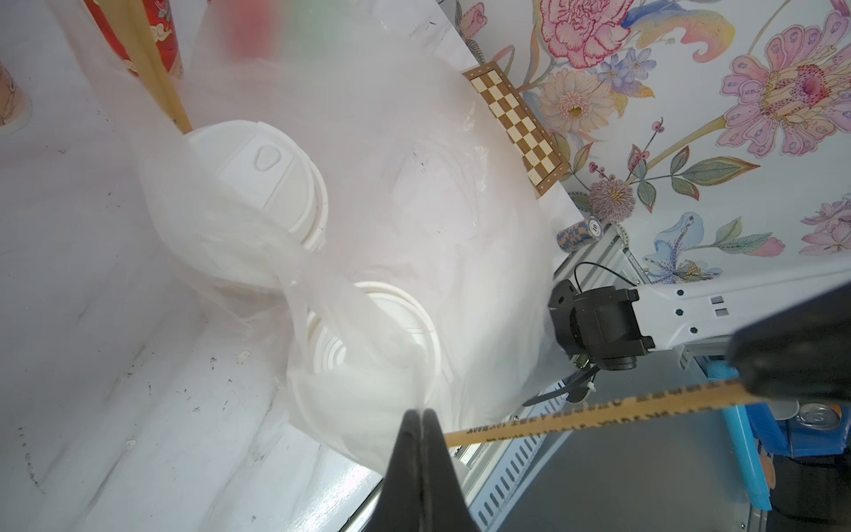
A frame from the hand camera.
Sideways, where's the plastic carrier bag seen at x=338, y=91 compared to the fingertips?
118 millimeters left.
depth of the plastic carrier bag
424 millimeters.
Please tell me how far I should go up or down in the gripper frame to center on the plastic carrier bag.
96 millimeters up.
